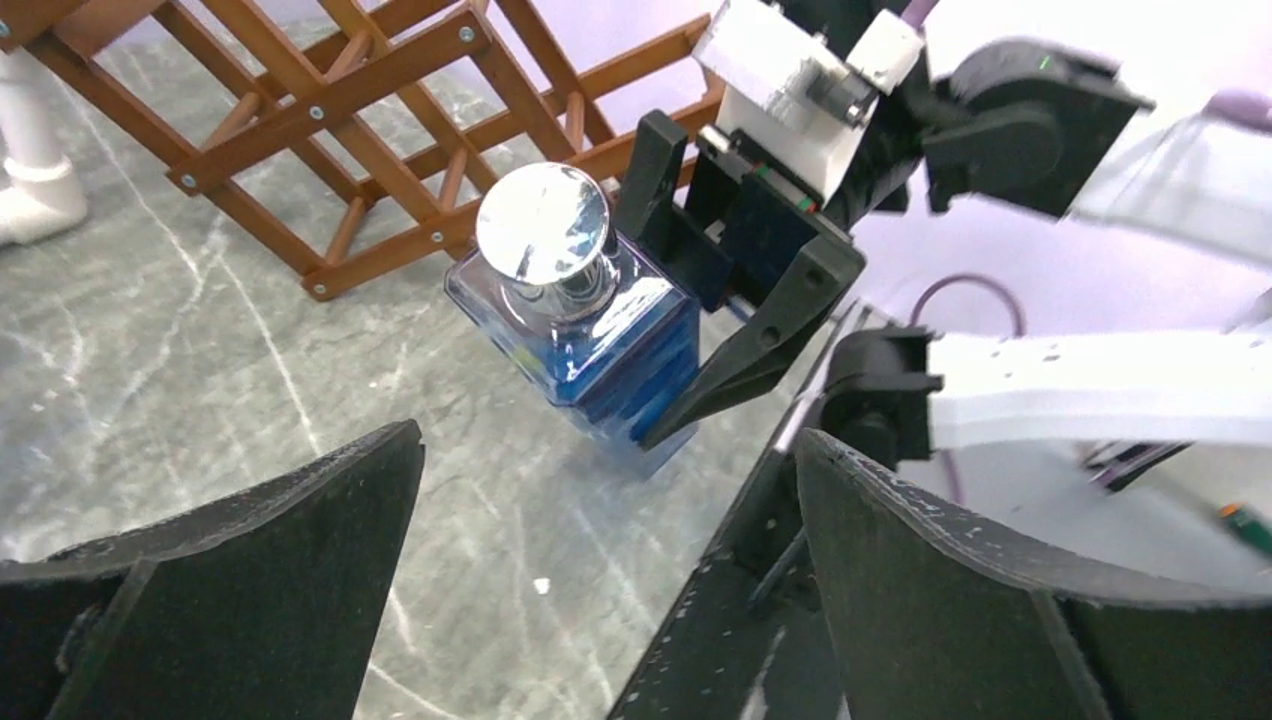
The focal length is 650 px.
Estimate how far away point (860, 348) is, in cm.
42.0
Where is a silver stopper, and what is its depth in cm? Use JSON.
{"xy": [545, 209], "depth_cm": 15.7}
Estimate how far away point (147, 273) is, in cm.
44.9
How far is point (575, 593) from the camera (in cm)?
39.5
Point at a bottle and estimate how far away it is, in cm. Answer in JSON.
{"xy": [576, 306], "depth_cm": 18.2}
